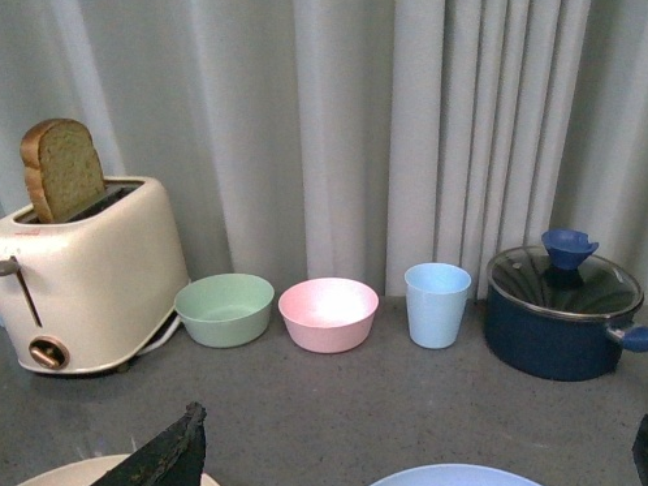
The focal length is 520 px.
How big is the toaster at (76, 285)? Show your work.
Actual size ≈ 20.9 cm
Opposite edges: (0, 313), (181, 248)
Apparent size = √((181 - 0)² + (313 - 248)²) = 192 px
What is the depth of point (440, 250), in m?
0.659
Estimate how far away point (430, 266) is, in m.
0.621
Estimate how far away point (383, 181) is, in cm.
65.1
